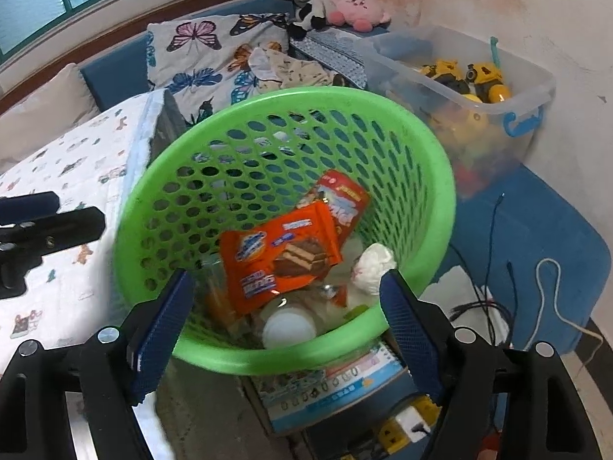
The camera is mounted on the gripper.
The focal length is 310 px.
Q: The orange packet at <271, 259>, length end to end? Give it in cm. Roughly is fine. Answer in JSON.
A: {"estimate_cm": 11}
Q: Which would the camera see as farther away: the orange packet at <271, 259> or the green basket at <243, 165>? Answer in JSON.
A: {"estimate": "green basket"}
